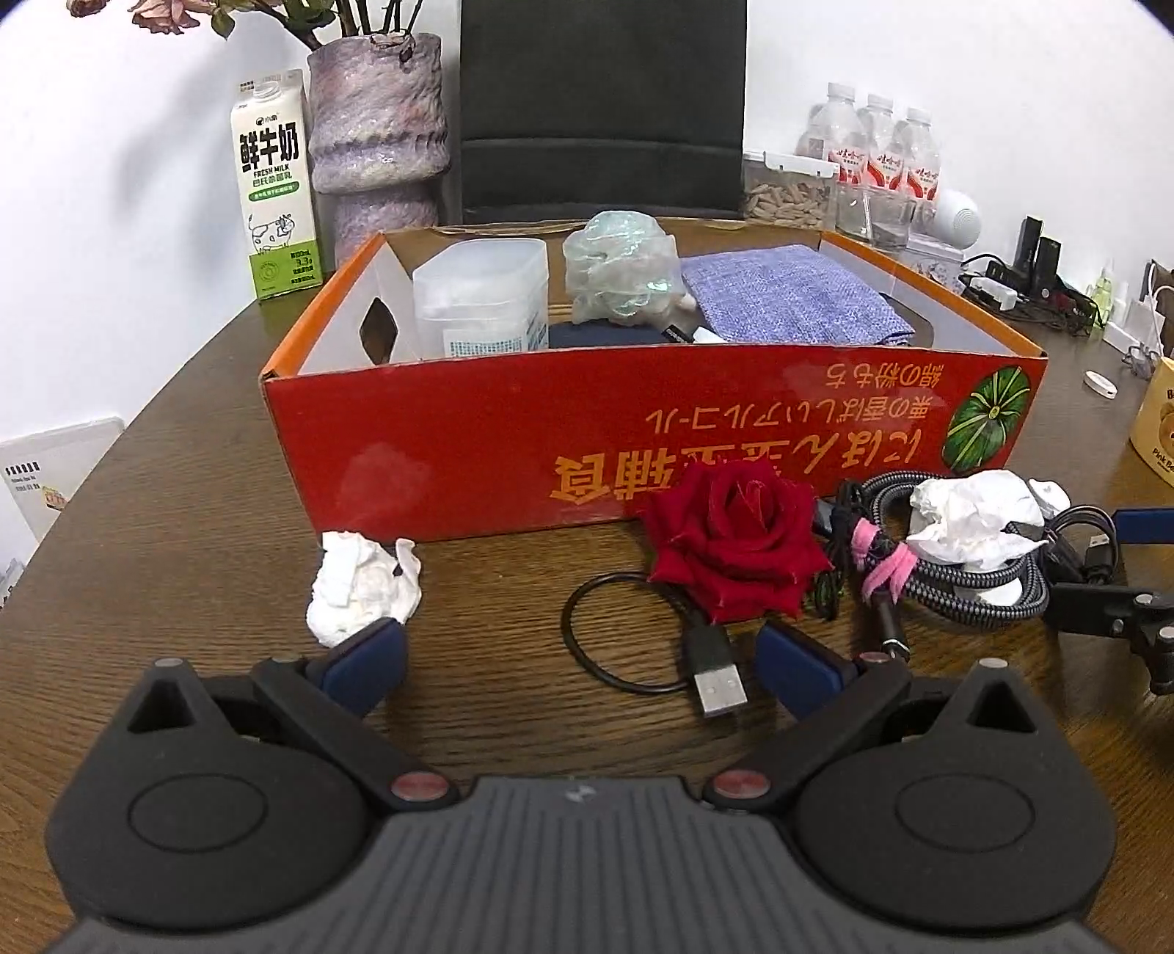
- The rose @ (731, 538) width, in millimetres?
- 49 millimetres
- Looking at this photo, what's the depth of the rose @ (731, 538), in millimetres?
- 156 millimetres
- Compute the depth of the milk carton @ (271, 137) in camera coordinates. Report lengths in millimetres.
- 370 millimetres
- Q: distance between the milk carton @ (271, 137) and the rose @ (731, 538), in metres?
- 0.524 metres
